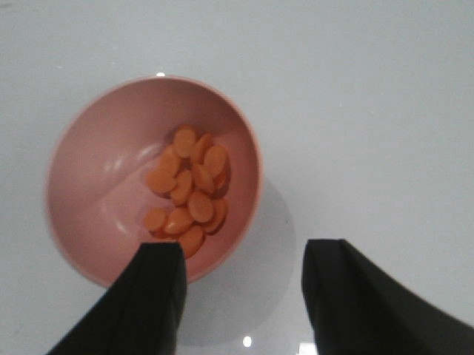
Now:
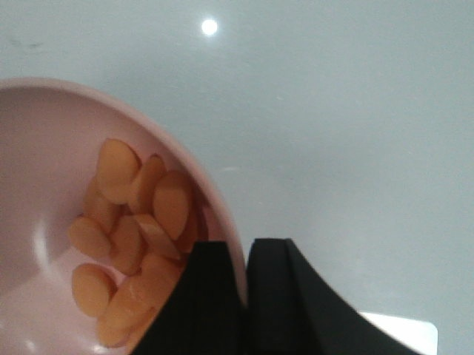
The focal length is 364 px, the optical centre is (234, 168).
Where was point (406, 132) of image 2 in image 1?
[304, 60]
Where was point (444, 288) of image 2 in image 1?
[338, 171]
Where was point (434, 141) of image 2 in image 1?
[324, 66]
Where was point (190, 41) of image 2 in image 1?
out of view
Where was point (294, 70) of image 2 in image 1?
[219, 19]
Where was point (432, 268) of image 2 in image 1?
[328, 157]
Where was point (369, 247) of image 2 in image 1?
[281, 145]
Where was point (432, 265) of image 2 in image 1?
[327, 155]
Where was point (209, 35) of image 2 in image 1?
out of view
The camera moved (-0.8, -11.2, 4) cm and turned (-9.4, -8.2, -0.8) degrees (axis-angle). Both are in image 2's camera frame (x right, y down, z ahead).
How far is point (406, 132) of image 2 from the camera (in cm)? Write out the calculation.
Same point in image 1: (304, 60)
Lens distortion: small
Corrected for the turn = (304, 60) rotated by (9.4, 8.2, 0.8) degrees = (369, -14)
Parallax in y = -14 - 132 = -146 px
Pixels from centre = -14 - 168 = -182 px
Depth = (focal length · move down - pixels from centre · move ahead) / parallax = (364 · (-11.2) - (-182) · 4) / (-146) = (-4076.8 - (-728)) / (-146) = -3348.8 / (-146) = 22.9 cm
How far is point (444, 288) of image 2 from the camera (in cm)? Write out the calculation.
Same point in image 1: (338, 171)
Lens distortion: small
Corrected for the turn = (338, 171) rotated by (9.4, 8.2, 0.8) degrees = (399, 111)
Parallax in y = 111 - 288 = -177 px
Pixels from centre = 111 - 168 = -57 px
Depth = (focal length · move down - pixels from centre · move ahead) / parallax = (364 · (-11.2) - (-57) · 4) / (-177) = (-4076.8 - (-228)) / (-177) = -3848.8 / (-177) = 21.7 cm
